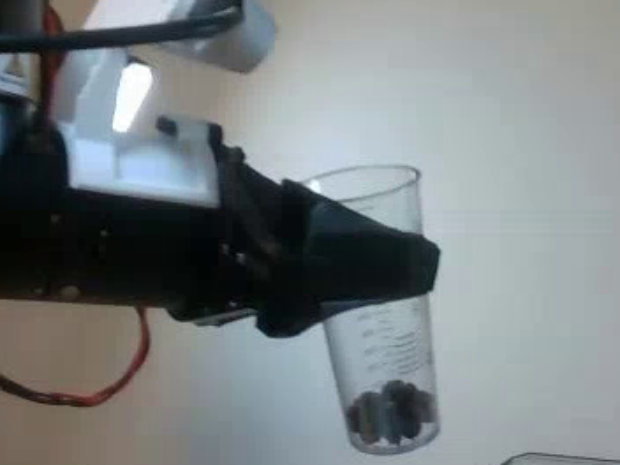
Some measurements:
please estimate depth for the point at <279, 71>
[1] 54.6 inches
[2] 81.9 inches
1

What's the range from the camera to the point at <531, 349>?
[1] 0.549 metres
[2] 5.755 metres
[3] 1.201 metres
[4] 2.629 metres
3

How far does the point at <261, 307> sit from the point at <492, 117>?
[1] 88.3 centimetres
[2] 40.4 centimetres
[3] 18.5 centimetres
1

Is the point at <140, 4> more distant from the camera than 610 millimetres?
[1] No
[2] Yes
1

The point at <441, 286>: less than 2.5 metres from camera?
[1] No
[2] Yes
2

